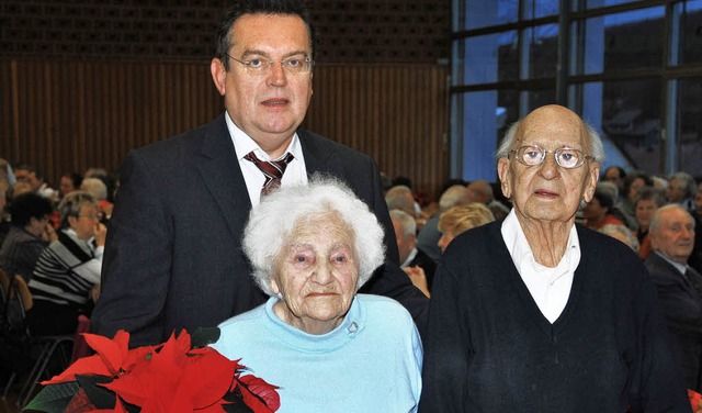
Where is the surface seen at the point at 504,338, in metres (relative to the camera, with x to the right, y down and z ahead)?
(0.31, 0.27, 2.02)

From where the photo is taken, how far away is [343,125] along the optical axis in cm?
1688

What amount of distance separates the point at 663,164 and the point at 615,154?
105 cm

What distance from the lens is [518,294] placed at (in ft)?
6.74

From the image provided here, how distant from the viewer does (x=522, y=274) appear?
209 cm

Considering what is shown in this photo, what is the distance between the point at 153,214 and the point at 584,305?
3.18 feet

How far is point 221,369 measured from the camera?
1610 millimetres

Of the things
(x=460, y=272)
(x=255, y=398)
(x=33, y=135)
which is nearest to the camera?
(x=255, y=398)

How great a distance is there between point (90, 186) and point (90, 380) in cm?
888

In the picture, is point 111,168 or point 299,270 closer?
point 299,270

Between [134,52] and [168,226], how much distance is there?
47.2 ft

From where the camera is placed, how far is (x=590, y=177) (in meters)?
2.13

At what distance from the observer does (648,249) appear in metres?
6.88

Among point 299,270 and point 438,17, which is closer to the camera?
point 299,270

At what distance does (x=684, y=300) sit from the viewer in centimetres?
512

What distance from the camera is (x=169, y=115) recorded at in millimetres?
16297

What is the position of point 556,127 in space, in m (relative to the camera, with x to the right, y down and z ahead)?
(0.44, -0.17, 2.09)

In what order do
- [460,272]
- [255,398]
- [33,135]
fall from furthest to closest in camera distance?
1. [33,135]
2. [460,272]
3. [255,398]

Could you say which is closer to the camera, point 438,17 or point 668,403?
point 668,403

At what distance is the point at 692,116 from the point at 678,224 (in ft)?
23.3

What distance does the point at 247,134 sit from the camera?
2.41m

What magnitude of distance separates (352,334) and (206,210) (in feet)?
1.50

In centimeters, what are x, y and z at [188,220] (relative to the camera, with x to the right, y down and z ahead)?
(-38, 3, 228)
